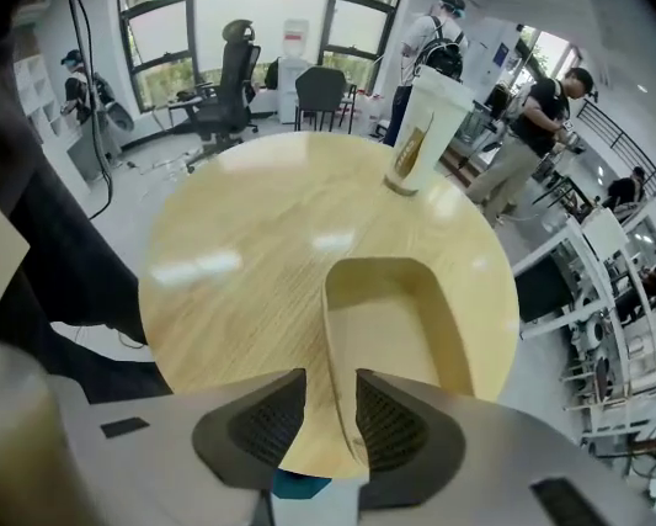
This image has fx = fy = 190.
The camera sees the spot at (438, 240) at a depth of 24.2 centimetres.
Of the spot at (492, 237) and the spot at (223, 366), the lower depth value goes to the spot at (223, 366).
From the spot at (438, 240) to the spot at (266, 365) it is 26.3 centimetres.
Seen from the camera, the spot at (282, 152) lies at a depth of 30.9 centimetres.
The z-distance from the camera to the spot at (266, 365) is 13.4 centimetres.
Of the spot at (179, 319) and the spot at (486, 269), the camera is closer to the spot at (179, 319).
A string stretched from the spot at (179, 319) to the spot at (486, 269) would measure 39.3 centimetres.
